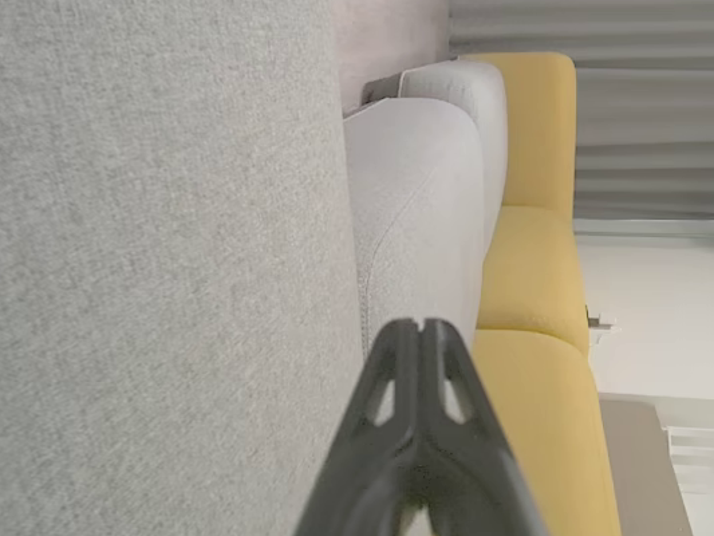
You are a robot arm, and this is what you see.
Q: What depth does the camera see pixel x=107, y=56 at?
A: The camera is 17.8 cm from pixel x=107, y=56.
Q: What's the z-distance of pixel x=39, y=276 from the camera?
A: The camera is 15.5 cm from pixel x=39, y=276.
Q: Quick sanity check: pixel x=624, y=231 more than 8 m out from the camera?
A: No.
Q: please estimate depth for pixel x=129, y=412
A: Its depth is about 18.5 cm.
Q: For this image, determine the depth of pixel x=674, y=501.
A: Around 152.3 cm.
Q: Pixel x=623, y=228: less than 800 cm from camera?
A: Yes.
